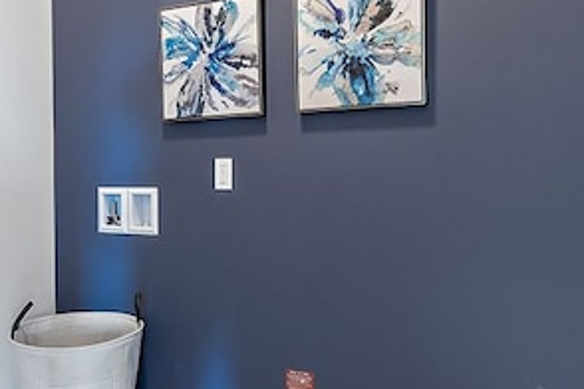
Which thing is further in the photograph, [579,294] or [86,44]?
[86,44]

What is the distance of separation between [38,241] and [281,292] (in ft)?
3.37

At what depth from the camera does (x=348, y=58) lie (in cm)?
176

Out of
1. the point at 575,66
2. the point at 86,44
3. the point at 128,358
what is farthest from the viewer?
the point at 86,44

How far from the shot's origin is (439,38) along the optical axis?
1.69 meters

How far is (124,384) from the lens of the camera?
1.90m

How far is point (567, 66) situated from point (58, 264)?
1922 millimetres

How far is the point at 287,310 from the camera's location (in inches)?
75.5

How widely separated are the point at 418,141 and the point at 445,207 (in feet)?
0.66

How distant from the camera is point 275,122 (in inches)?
75.1

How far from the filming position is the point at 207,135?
2.02m

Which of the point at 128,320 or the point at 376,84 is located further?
the point at 128,320

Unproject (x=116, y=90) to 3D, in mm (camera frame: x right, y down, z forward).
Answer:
(-672, -398, 2186)

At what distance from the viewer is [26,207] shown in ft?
7.27

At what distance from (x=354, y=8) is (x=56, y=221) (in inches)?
56.6

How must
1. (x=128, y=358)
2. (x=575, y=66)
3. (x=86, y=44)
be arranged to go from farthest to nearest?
(x=86, y=44) > (x=128, y=358) > (x=575, y=66)

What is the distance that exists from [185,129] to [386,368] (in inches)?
40.1

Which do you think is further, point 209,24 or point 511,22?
point 209,24

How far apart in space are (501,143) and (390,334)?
24.9 inches

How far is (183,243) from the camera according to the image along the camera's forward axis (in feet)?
6.81

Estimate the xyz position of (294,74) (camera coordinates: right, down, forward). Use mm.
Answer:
(5, -384, 1866)

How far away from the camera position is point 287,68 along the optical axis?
1.88 m

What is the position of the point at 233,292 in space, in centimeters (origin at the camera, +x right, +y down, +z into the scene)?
(-20, 33, 200)
